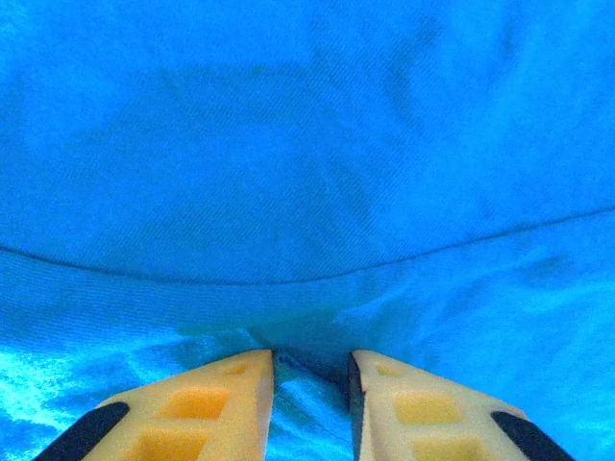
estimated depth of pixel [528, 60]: 6.8 centimeters
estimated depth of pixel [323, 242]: 7.8 centimeters
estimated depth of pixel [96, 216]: 7.5 centimeters
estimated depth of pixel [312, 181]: 7.4 centimeters
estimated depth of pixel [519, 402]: 9.7 centimeters
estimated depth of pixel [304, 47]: 6.6 centimeters
